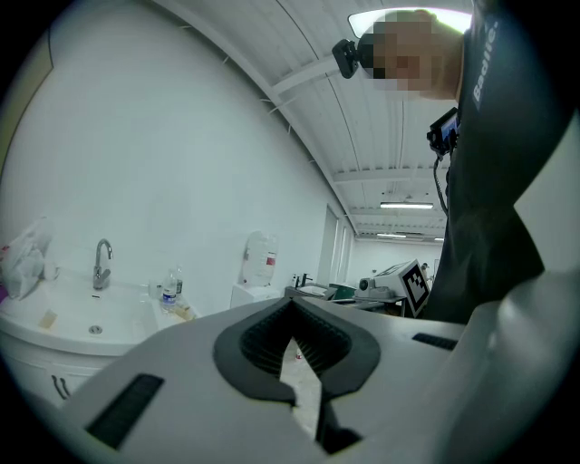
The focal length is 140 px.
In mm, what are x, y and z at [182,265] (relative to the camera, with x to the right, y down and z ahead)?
(-704, 214, 743)

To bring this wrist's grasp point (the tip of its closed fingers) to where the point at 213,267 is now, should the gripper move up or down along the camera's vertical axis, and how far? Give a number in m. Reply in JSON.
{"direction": "down", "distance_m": 0.213}

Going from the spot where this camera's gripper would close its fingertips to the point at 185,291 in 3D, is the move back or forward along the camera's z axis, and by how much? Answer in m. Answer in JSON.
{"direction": "forward", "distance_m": 0.633}

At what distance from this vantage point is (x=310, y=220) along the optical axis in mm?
2254

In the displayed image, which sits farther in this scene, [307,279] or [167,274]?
[307,279]

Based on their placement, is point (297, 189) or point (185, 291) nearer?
point (185, 291)

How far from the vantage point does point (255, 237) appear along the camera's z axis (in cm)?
113.0

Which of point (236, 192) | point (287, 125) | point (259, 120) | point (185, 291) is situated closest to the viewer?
point (185, 291)

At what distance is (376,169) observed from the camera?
224.8 centimetres

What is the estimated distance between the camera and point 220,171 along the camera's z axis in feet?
3.144

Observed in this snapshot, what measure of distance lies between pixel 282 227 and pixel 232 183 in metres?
0.772

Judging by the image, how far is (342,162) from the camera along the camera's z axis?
2340 mm

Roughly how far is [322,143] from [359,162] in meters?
0.800

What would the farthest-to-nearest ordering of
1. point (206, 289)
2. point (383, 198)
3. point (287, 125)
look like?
point (383, 198), point (287, 125), point (206, 289)

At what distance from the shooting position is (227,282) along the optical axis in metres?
1.020

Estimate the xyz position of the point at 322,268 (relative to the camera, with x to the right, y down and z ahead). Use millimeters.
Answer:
(696, 804, 2915)

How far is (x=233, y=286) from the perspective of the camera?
106.5 cm

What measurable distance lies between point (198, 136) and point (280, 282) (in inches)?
64.89

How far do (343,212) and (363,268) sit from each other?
6.704ft

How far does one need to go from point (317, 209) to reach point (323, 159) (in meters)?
0.908

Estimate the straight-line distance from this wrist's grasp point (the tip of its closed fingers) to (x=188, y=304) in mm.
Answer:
837

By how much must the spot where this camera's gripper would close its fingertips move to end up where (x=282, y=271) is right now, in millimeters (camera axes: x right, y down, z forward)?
(-109, 426, 1521)

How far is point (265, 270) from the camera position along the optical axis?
1.086 metres

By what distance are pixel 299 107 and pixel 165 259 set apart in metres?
2.183

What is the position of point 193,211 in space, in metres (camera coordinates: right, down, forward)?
(-0.658, -0.141, 0.808)

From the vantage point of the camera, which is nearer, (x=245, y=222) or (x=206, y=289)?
(x=206, y=289)

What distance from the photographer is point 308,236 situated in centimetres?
220.9
